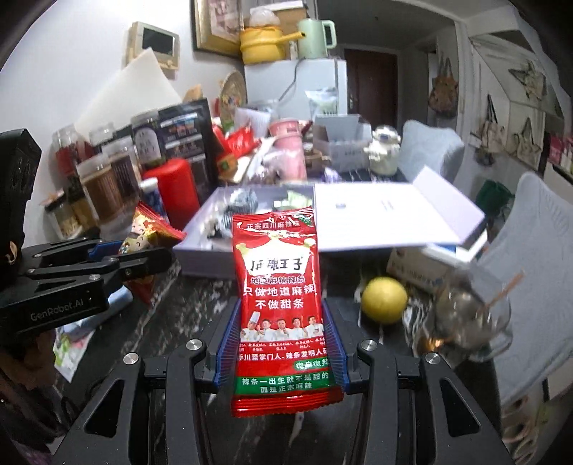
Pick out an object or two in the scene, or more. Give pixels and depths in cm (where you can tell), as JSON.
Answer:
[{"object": "glass mug", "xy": [462, 322]}, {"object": "long red spicy-strip packet", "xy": [279, 297], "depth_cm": 12.0}]

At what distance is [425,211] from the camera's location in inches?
12.70

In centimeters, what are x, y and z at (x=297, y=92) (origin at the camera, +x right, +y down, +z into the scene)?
(7.8, -74.5, 89.3)

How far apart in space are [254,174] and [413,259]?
38.3cm

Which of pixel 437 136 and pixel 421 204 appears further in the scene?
pixel 437 136

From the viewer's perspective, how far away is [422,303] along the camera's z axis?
0.876 ft

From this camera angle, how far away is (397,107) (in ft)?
9.16

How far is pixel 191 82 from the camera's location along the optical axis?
2.048 feet

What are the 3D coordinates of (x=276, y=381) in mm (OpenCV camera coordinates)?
(-3, 68, 94)

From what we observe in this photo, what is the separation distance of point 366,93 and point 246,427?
4.12 metres

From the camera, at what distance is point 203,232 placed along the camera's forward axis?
0.42 m

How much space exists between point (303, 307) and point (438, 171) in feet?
1.96

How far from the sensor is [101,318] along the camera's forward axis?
10.05 inches

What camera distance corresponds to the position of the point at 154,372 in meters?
0.06

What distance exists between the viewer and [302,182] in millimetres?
478

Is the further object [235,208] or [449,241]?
[235,208]

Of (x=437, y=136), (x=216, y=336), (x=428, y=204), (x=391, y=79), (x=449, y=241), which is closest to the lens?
(x=216, y=336)

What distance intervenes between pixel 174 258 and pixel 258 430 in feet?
1.08
